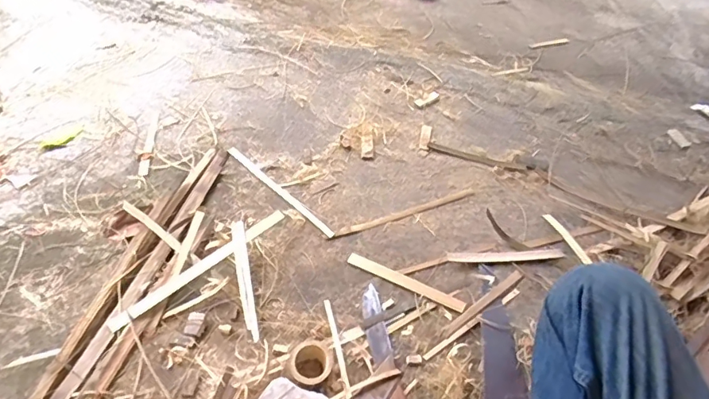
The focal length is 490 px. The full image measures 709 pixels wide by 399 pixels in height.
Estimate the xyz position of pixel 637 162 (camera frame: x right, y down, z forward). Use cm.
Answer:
(65.9, -8.6, 113.4)

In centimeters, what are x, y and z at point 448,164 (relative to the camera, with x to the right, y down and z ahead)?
(21.4, -7.8, 110.3)

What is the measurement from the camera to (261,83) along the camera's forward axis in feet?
4.172

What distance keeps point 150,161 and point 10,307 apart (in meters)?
0.385

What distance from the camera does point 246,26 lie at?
1.479 metres

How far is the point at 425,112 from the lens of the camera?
1.231 m

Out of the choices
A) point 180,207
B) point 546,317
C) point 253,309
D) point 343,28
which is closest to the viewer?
point 546,317

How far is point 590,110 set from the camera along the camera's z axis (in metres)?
1.273

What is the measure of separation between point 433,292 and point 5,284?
0.748m

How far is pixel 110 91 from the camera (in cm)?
122.8

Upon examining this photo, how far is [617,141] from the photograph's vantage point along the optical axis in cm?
117.7

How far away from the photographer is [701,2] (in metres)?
1.772

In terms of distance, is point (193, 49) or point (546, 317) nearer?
point (546, 317)

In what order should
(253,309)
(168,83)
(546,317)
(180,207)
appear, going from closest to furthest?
1. (546,317)
2. (253,309)
3. (180,207)
4. (168,83)

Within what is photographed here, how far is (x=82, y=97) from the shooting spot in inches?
47.50

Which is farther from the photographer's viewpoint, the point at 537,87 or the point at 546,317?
the point at 537,87

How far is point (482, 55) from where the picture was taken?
4.961 feet

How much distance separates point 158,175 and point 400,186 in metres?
0.519

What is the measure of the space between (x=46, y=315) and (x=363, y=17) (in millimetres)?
1263

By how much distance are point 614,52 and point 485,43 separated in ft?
1.380

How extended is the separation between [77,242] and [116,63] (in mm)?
604

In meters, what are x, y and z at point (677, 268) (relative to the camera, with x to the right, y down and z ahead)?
(0.578, 0.123, 0.870)

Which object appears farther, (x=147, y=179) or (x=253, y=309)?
(x=147, y=179)
